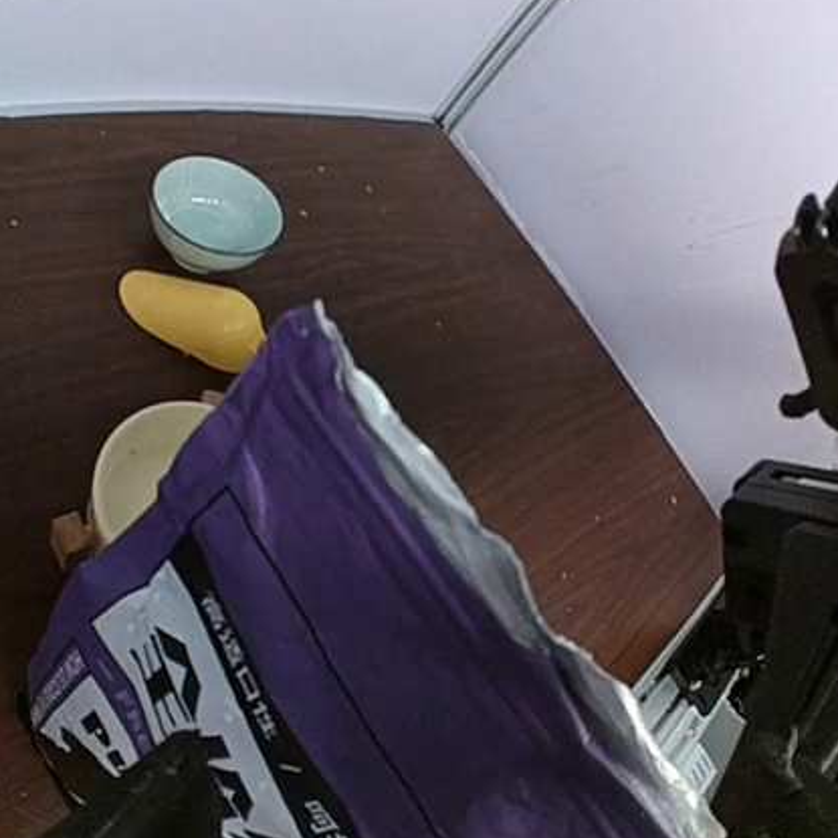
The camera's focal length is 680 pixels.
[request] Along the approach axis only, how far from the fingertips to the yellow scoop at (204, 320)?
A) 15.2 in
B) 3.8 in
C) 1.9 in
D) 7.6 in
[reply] A
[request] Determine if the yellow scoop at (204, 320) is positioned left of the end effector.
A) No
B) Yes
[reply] B
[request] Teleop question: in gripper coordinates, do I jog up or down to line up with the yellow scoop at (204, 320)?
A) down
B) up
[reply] A
